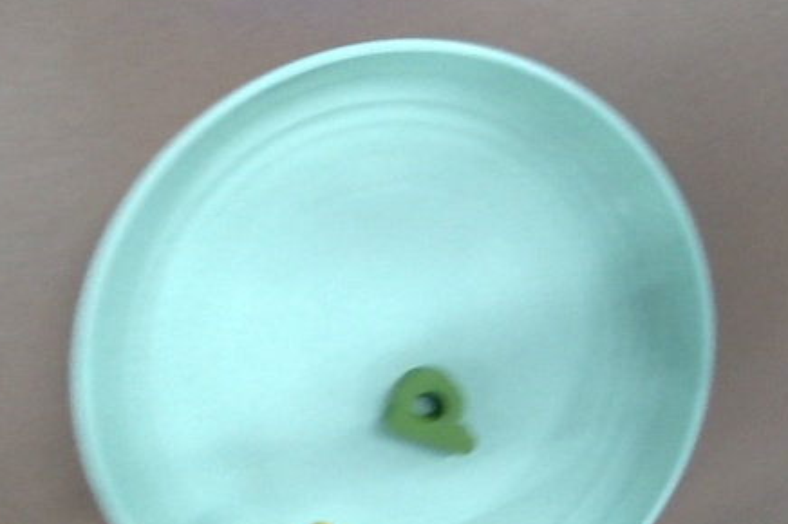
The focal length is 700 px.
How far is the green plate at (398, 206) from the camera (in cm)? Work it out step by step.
Real span ≈ 19.5 cm
Edge pixels: (80, 303), (711, 362)
Span in the image = sqrt((711 - 80)^2 + (362 - 303)^2) = 634 px
Depth = focal length * real span / span in the image = 700 * 19.5 / 634 = 21.5 cm
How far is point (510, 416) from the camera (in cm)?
24.7
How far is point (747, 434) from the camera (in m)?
0.27
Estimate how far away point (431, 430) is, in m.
0.24
